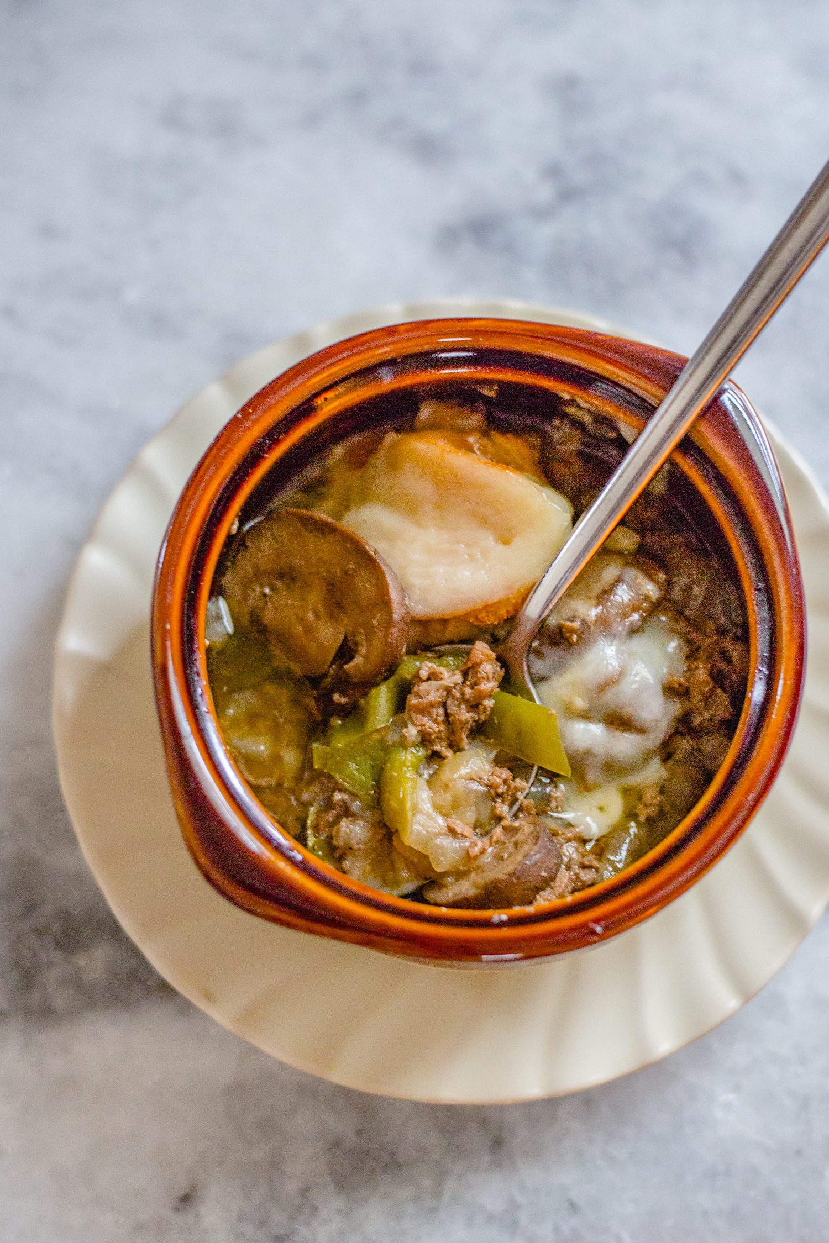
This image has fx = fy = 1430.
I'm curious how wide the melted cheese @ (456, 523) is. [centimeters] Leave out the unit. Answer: 4.0
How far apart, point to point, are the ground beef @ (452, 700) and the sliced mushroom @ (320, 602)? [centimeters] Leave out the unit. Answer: 3.2
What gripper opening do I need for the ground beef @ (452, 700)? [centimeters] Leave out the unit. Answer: 1.5
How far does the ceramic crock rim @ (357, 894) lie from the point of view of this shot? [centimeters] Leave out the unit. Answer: 24.3
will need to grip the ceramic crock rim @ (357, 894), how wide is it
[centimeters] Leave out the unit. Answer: 11.8
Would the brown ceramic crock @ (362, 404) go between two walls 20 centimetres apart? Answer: yes
